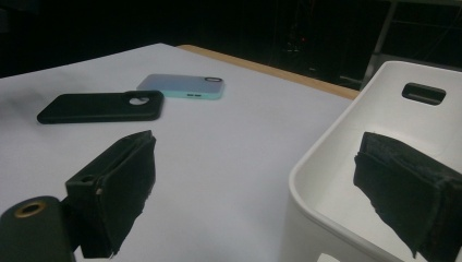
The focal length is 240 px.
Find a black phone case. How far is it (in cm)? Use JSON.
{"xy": [90, 107], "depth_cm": 34.5}
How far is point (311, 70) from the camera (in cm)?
210.8
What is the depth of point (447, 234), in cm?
6.1
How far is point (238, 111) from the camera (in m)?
0.366
